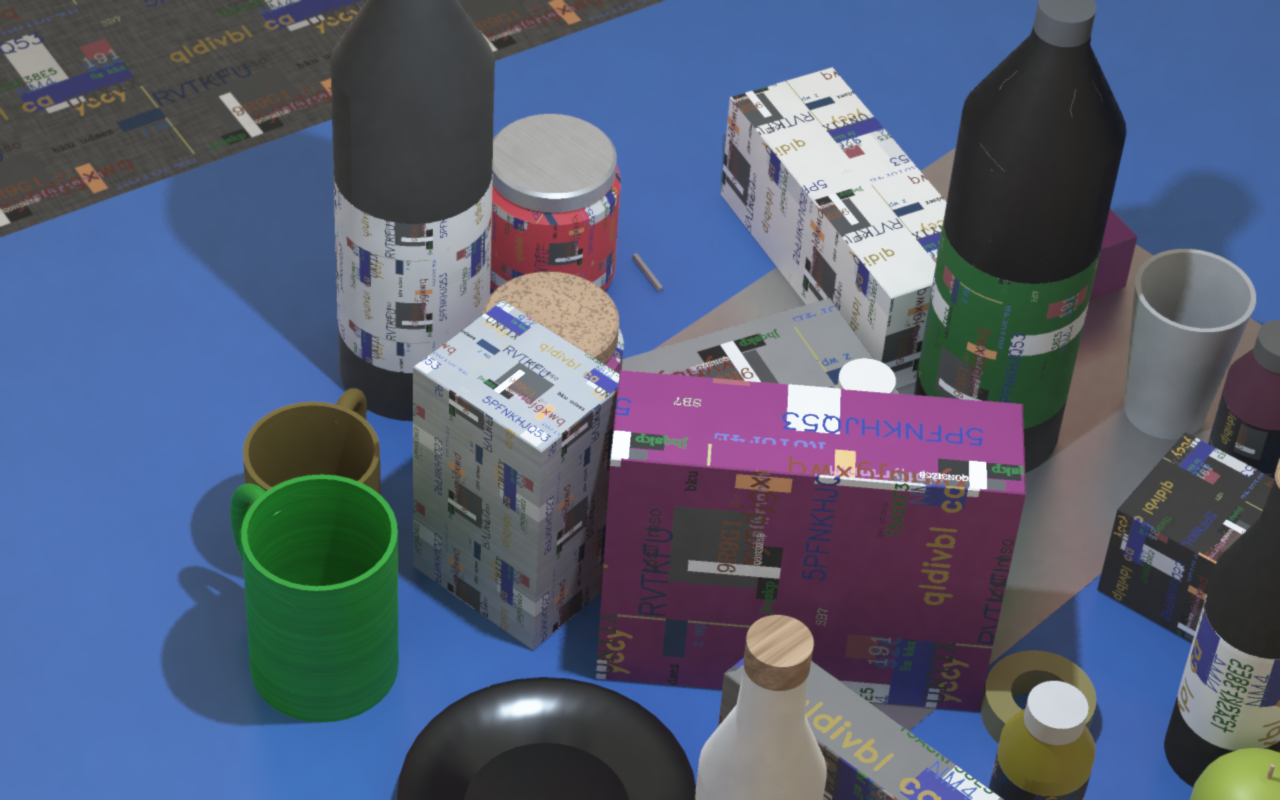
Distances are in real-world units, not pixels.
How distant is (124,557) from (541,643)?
0.238 metres

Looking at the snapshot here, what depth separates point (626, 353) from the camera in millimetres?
1751

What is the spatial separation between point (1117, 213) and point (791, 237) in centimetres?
23.0

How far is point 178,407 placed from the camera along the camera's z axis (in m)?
1.700

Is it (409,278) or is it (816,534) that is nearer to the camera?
(816,534)

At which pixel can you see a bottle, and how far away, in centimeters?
(1025, 227), 155.5 centimeters

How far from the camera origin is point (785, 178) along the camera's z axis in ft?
5.771

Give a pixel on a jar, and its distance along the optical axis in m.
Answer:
(554, 200), 1.705 m

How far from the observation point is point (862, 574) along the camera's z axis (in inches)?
59.00

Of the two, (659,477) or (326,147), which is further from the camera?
(326,147)

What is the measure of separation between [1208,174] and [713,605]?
0.557 m

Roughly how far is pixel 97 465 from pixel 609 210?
33.4 cm

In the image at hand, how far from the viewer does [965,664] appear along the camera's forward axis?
60.79 inches

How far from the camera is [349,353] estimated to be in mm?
1688

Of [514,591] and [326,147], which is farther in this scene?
[326,147]

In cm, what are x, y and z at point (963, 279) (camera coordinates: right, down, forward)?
(17.7, -6.6, 160.2)

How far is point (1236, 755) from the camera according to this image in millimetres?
1489

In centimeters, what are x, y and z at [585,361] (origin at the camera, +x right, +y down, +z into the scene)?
(-2.8, -2.0, 151.9)

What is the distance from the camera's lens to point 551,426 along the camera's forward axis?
4.873 ft
